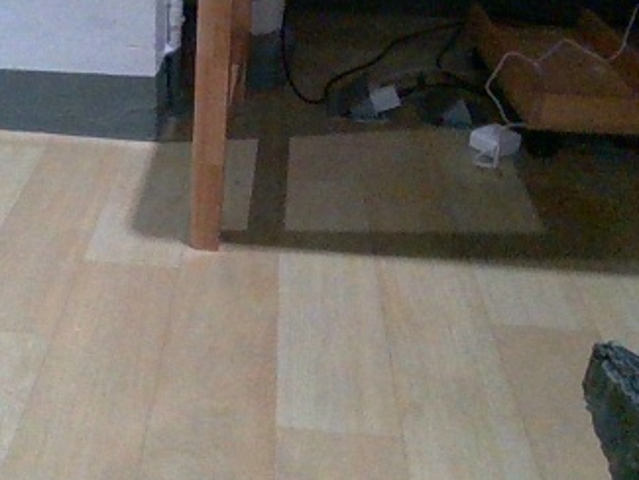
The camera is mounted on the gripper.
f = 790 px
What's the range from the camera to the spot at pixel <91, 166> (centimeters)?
113 cm

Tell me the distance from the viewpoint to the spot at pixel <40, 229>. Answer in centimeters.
99 cm

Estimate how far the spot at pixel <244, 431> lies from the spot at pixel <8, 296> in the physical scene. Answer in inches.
13 in

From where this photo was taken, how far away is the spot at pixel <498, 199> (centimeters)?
120 cm

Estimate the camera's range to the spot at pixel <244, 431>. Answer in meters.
0.76 m

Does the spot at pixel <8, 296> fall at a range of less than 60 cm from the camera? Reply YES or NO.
NO

